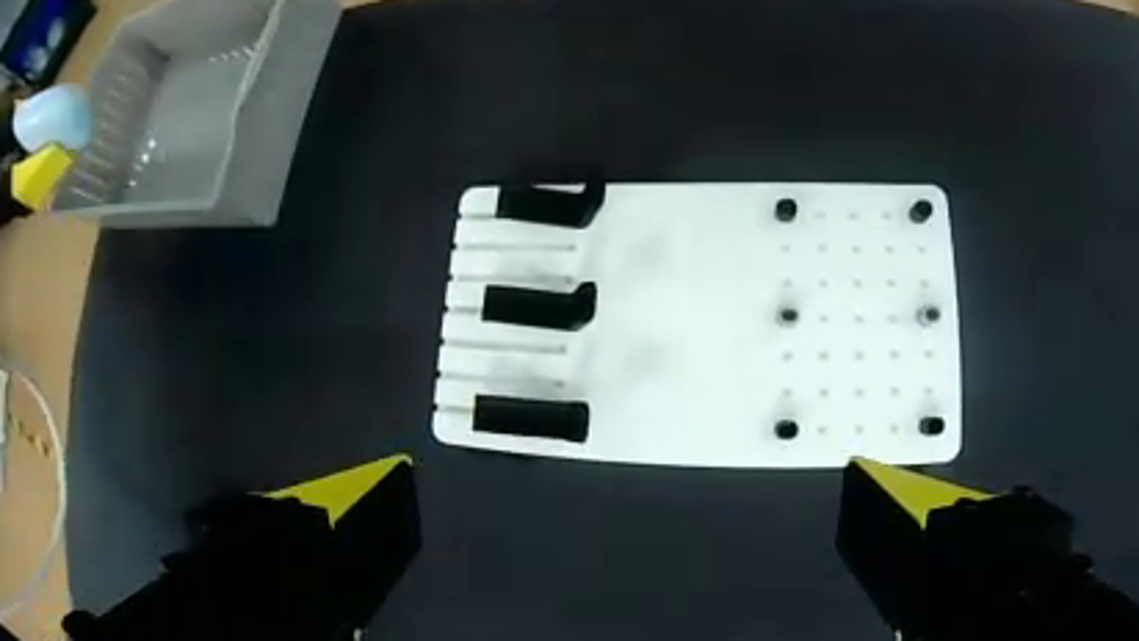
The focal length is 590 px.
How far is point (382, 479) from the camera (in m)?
0.092
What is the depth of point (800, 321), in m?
0.308
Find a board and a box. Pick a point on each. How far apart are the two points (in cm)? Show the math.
Board: pixel (703, 324), depth ≈ 31.5 cm
Box: pixel (194, 89), depth ≈ 46.0 cm
Difference in the image plane ≈ 55.5 cm
Depth difference = 46.0 - 31.5 = 14.5 cm
Total distance = √(difference in the image plane² + depth difference²) = √(55.5² + 14.5²) = 57.4 cm
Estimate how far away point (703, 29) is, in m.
0.379
